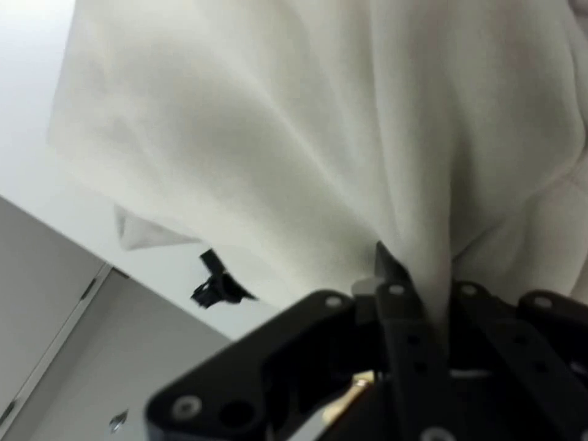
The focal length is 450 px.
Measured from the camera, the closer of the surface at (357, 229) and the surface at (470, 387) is the surface at (470, 387).
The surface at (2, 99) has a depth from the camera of 22.0 in.
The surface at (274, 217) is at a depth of 7.0 in.
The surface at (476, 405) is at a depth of 3.3 in.
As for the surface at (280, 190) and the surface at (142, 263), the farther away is the surface at (142, 263).
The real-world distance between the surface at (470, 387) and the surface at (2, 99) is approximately 24.7 in.
